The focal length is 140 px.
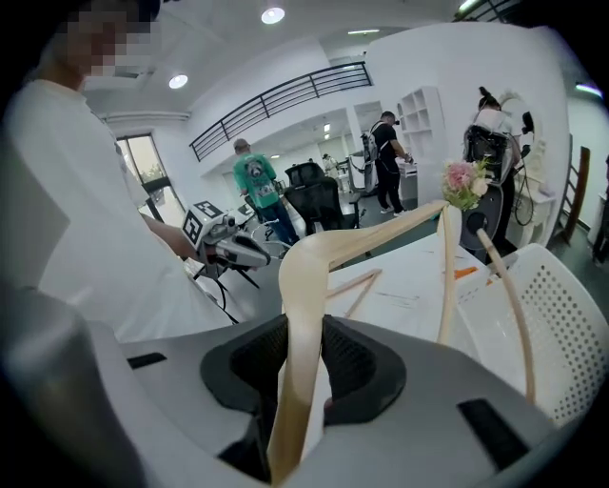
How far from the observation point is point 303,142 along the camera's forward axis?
392.9cm

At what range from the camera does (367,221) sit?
2.29 meters

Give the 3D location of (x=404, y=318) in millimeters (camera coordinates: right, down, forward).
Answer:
(255, 189, 305)

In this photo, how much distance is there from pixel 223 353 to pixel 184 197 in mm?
5549

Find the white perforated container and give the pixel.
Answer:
(560, 324)

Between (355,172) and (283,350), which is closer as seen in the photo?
(283,350)

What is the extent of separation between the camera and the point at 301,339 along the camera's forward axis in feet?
0.32

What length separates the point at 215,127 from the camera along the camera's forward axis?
11.177 ft

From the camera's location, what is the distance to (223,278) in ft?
7.72

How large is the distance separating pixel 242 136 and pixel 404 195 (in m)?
4.71

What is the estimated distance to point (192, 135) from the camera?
3.49 meters

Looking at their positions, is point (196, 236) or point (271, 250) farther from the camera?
point (271, 250)

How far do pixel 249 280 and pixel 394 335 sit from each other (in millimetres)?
1835

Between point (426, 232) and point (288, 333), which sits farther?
point (426, 232)

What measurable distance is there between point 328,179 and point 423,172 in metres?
1.89

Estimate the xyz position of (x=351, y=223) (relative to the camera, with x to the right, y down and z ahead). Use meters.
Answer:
(0.451, -0.218, 1.375)

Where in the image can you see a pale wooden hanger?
(362, 238)

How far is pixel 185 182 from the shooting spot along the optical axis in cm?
367.1

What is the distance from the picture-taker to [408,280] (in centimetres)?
38.8
